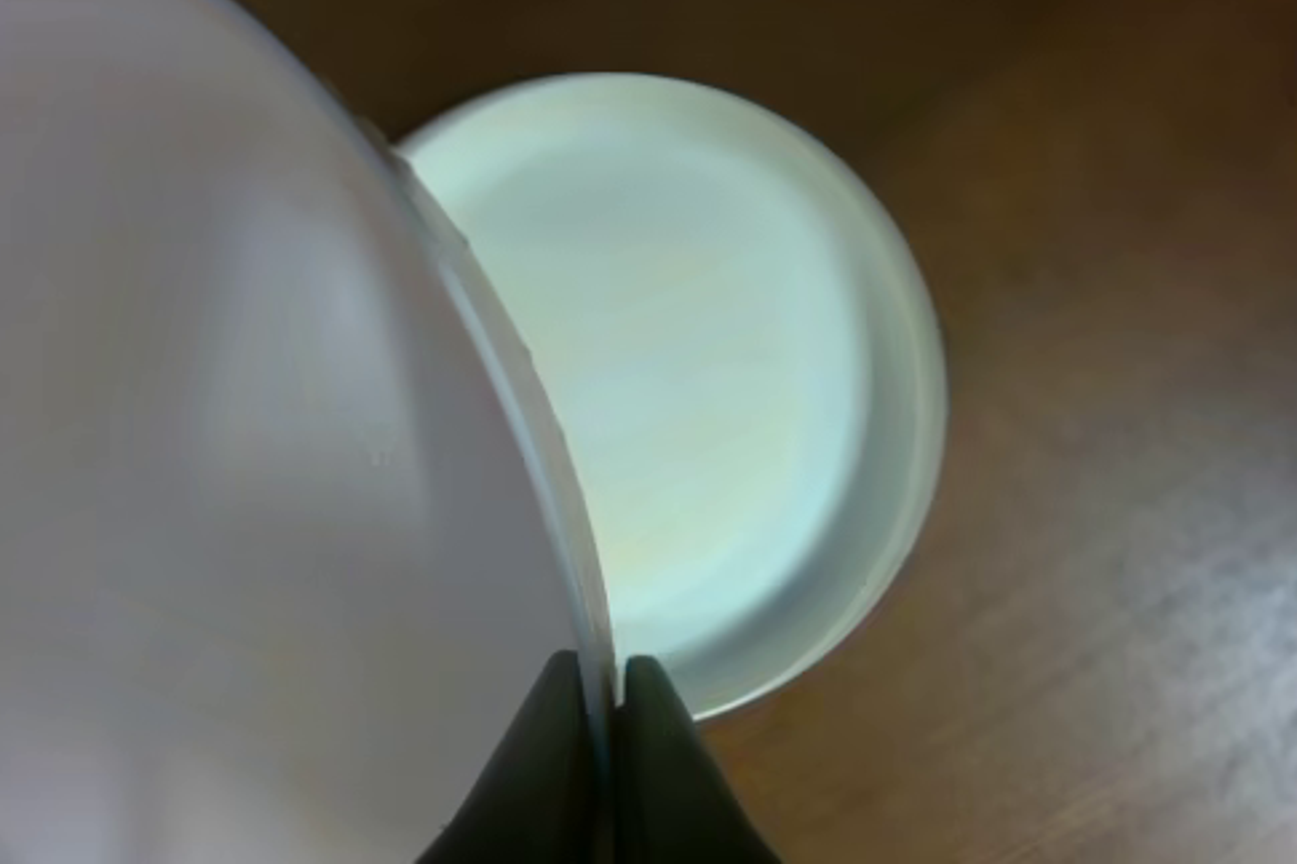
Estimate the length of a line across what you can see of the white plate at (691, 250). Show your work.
Actual size ≈ 18.4 cm
Edge pixels: (602, 76), (843, 636)
Size in the image = √((843 - 602)² + (636 - 76)²) = 610 px
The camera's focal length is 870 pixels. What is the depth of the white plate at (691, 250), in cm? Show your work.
Distance = focal length · actual size / size in the image = 870 · 18.4 / 610 = 26.2 cm
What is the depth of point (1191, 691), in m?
0.245
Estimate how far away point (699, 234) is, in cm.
27.0
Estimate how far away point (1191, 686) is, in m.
0.245
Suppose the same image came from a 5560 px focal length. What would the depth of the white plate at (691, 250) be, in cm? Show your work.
Distance = focal length · actual size / size in the image = 5560 · 18.4 / 610 = 167.7 cm
